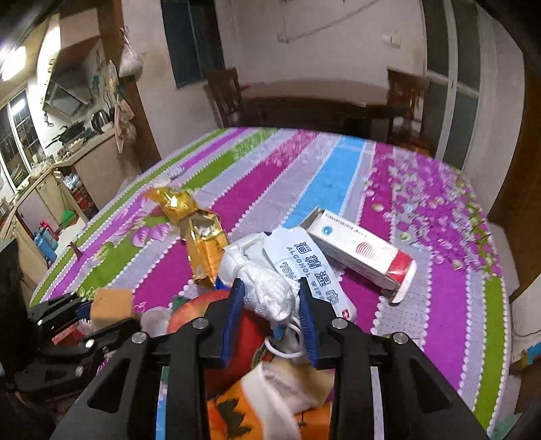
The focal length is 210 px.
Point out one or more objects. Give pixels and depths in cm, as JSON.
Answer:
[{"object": "crumpled white mask", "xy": [266, 288], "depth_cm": 11.2}]

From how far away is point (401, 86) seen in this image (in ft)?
3.981

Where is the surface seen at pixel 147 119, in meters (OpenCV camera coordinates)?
(-0.873, -0.799, 1.135)

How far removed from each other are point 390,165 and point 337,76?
1790 millimetres

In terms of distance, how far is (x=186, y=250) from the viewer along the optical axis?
10.38 inches

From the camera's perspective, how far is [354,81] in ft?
4.768

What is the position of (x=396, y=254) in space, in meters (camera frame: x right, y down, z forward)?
(0.138, 0.025, 0.197)

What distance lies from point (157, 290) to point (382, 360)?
245mm

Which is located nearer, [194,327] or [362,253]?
[194,327]

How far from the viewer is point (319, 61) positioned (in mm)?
1455

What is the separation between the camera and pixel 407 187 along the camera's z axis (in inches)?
12.27

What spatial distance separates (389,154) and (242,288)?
464mm

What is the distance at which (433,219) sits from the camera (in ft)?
0.822

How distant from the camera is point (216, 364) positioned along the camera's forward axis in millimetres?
62

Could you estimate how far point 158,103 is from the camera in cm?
116.6

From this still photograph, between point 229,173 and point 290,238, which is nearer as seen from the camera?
point 290,238

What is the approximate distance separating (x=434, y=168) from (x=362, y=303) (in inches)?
15.94

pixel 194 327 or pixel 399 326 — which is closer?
pixel 194 327
